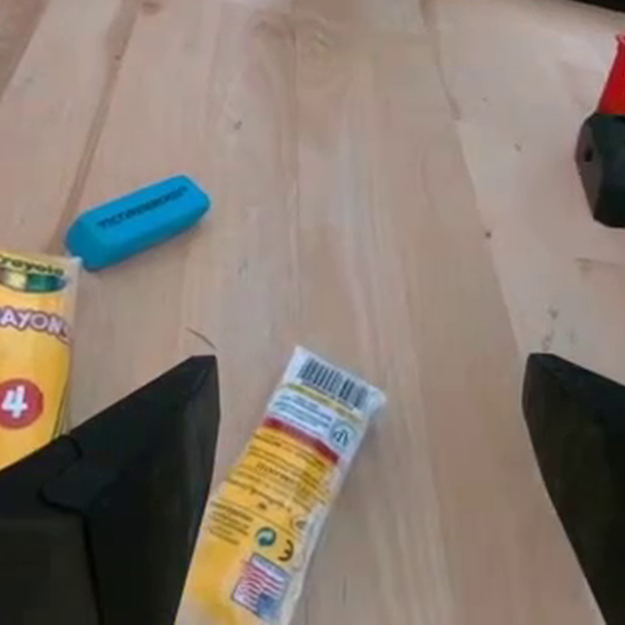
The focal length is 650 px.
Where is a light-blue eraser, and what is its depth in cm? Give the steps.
Pixel: (130, 224)
Edges: (68, 251), (202, 193)
Size in the image = √((202 - 68)² + (251 - 193)²) = 146 px
Physical size ≈ 5.8 cm
Distance from the camera = focal length · physical size / size in the image = 650 · 5.8 / 146 = 25.8 cm
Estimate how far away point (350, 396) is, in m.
0.215
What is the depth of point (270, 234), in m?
0.283
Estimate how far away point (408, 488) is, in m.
0.219
